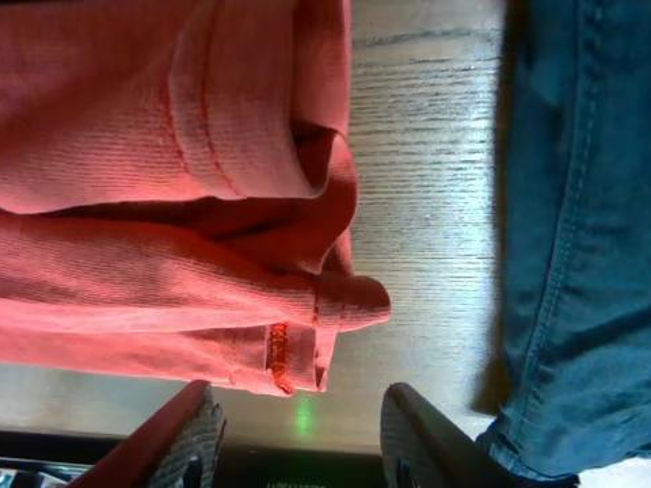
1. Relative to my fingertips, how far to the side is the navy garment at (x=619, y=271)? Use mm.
68 mm right to line up with the navy garment at (x=619, y=271).
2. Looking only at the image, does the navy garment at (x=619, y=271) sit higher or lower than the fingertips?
In the image, the navy garment at (x=619, y=271) appears higher than the fingertips.
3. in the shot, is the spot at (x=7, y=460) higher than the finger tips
No.
